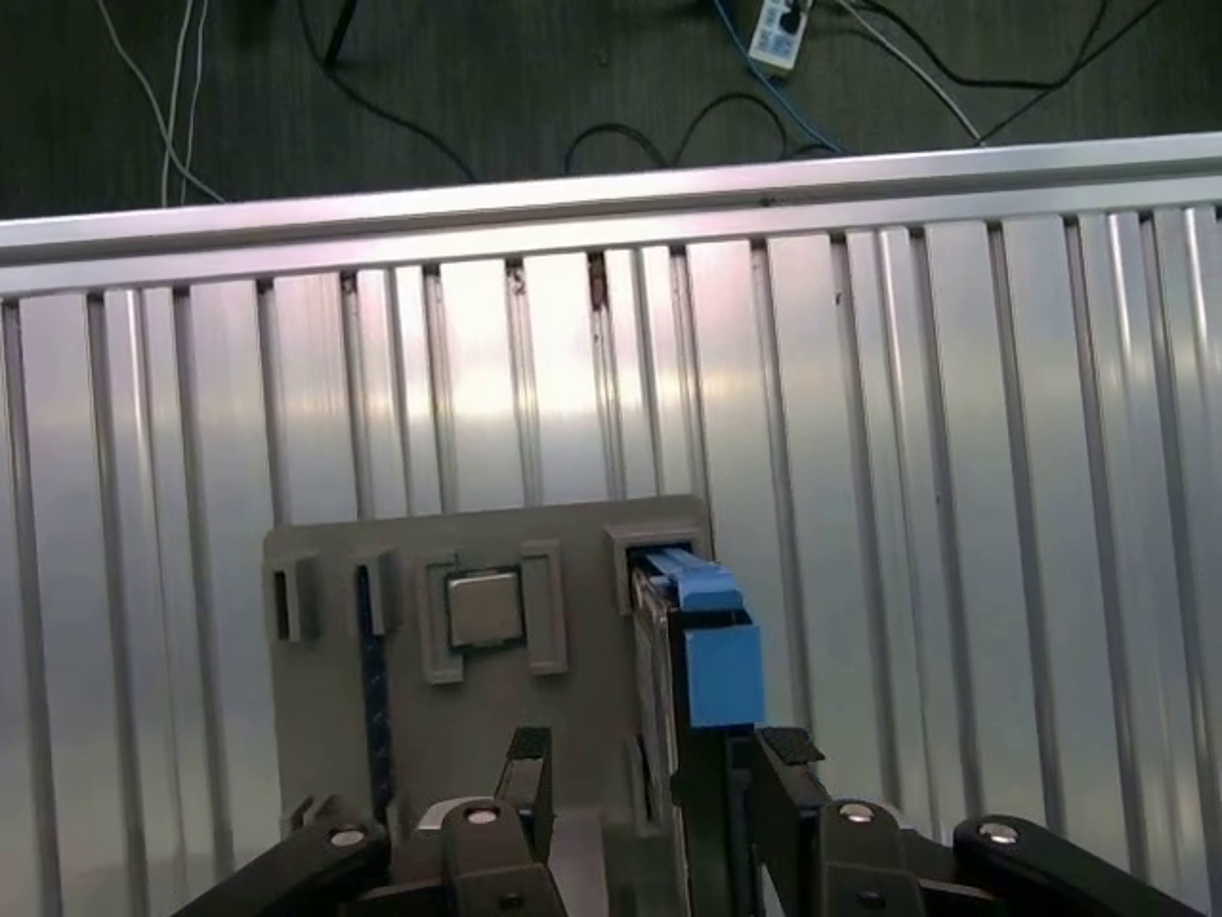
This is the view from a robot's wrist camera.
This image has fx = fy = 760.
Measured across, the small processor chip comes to 32 mm.
